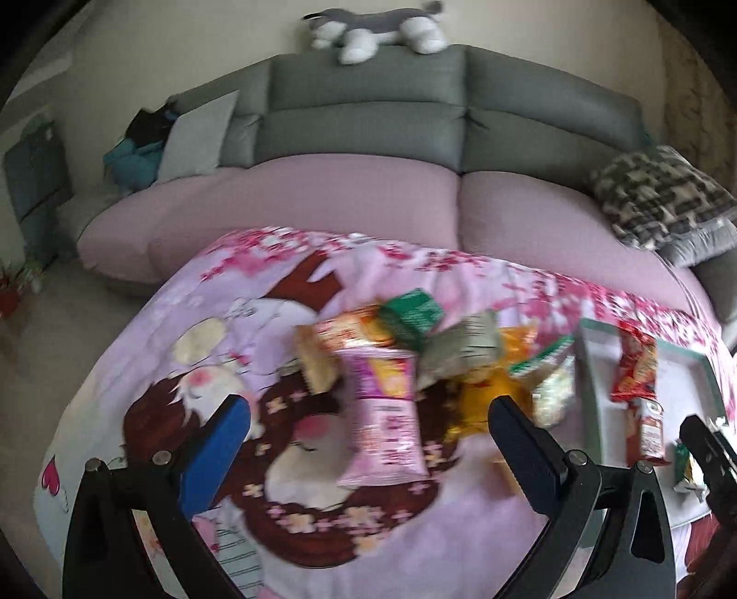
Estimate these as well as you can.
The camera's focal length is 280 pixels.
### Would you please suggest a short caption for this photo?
Snack packets on a colourful cloth

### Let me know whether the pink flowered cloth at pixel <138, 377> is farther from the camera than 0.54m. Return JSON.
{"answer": false}

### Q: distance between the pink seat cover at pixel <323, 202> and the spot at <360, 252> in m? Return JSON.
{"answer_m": 0.230}

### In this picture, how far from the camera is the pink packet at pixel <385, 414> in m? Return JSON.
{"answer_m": 0.179}

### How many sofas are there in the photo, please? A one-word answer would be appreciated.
One

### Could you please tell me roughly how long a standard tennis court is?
About 24 metres (78 feet)

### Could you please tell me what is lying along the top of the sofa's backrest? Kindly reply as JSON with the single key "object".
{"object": "grey and white plush toy"}

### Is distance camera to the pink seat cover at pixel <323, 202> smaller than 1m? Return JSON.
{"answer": true}

